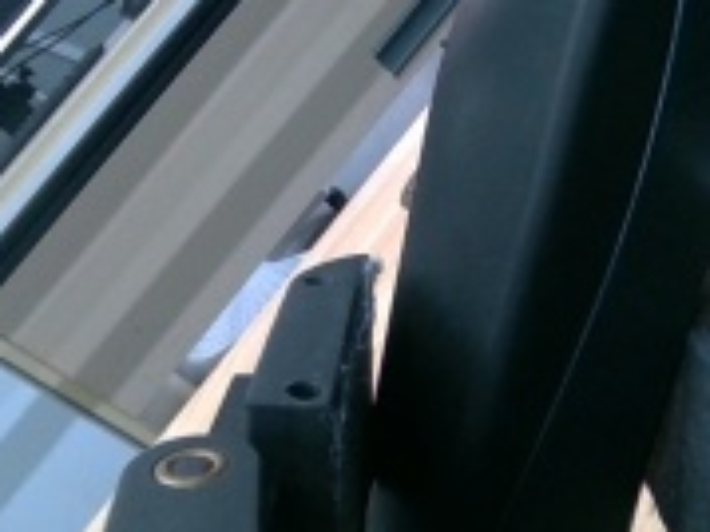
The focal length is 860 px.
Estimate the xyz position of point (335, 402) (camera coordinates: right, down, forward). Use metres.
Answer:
(-0.002, 0.012, 0.078)

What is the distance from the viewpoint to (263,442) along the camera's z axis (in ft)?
0.249

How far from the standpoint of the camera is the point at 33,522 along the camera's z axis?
150.3 cm

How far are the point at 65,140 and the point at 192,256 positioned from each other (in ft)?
1.238

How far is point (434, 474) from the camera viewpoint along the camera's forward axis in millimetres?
85

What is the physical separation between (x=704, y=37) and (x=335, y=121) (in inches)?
62.05

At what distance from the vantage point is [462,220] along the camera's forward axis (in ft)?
0.284

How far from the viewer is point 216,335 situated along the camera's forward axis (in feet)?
6.914

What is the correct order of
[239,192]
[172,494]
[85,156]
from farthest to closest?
[239,192] → [85,156] → [172,494]

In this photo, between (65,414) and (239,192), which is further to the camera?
(239,192)

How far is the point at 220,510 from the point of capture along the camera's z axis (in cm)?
6.6

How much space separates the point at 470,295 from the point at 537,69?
2.2cm

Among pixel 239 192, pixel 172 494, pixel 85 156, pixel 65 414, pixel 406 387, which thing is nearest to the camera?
pixel 172 494

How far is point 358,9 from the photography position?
1.584 meters

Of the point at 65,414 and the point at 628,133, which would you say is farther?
the point at 65,414

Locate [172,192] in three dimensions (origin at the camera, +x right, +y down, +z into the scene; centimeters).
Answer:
(-31.8, -12.9, 154.4)

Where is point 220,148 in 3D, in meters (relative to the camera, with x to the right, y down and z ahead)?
(-0.237, -0.208, 1.561)

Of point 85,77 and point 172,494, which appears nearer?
point 172,494

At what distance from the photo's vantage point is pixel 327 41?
1.583 meters

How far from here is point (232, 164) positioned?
62.04 inches

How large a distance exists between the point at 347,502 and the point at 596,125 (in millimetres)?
41

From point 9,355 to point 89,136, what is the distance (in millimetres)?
499
